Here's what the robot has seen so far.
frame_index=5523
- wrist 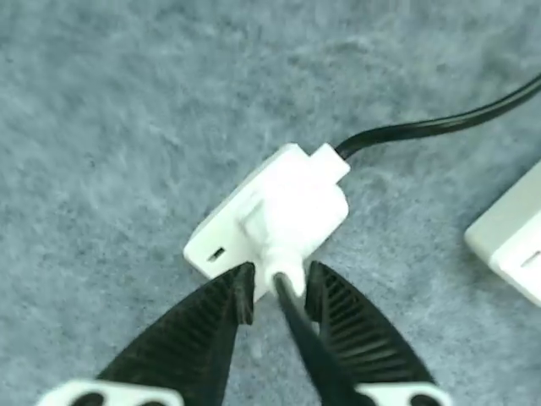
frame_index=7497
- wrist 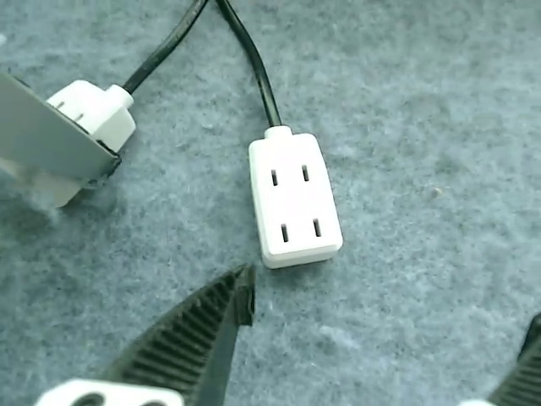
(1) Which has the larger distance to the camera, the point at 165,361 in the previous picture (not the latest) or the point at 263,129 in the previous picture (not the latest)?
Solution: the point at 263,129 in the previous picture (not the latest)
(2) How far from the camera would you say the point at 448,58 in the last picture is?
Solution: 0.190 meters
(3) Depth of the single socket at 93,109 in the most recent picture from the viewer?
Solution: 0.153 meters
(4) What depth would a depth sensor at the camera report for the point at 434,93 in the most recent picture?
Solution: 0.183 meters
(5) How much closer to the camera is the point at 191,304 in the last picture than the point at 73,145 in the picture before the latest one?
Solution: 0.026 meters
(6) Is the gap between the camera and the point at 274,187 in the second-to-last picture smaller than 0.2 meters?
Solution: yes
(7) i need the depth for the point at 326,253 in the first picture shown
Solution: 0.136 meters
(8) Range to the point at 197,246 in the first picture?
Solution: 0.124 meters
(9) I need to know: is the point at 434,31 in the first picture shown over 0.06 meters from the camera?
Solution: yes
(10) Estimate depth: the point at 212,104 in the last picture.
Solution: 0.178 meters
